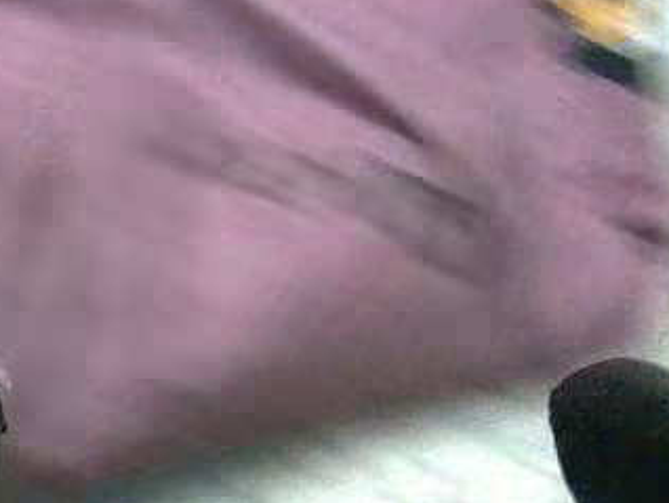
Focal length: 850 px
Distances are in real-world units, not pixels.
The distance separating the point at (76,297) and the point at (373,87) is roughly 118 mm.
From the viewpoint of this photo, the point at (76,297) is 210 mm away.
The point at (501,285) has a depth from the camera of 263 mm.
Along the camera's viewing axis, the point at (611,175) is 357 mm out.
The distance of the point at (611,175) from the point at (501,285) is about 117 mm.
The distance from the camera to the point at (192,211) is 237 mm.
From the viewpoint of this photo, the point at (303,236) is 241 mm away.
